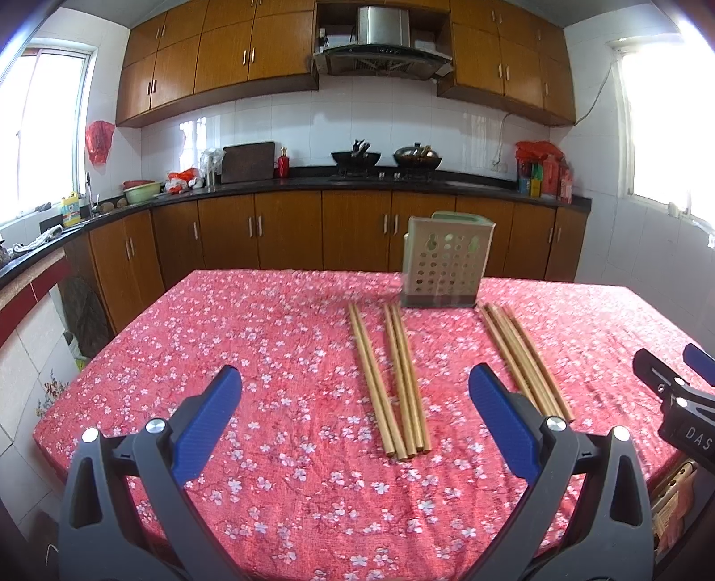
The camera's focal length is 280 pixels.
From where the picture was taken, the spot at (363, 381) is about 28.0 cm away.
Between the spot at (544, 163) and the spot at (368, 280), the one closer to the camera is the spot at (368, 280).
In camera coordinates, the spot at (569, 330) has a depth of 35.7 cm.
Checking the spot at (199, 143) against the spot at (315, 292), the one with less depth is the spot at (315, 292).
